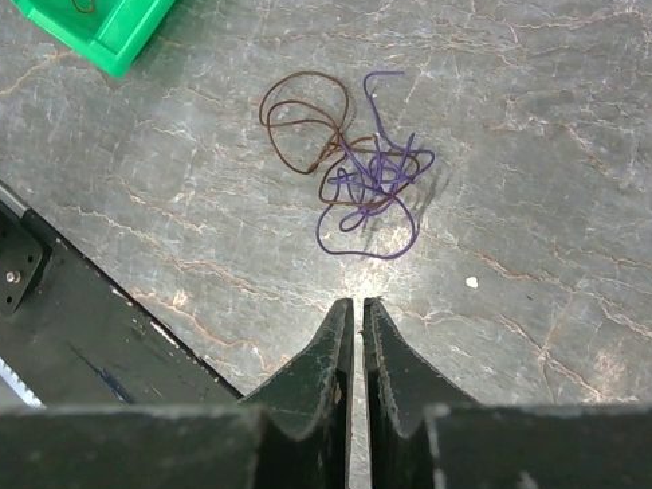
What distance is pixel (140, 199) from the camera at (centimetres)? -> about 41.7 centimetres
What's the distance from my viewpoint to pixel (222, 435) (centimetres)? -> about 3.7 centimetres
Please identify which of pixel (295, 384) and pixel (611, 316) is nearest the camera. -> pixel (295, 384)
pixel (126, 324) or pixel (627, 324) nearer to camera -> pixel (627, 324)
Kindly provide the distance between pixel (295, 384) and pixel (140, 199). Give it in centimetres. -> about 36.0 centimetres
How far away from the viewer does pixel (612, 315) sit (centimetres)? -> about 27.2 centimetres
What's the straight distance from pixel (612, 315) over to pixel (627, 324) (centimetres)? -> about 0.9 centimetres
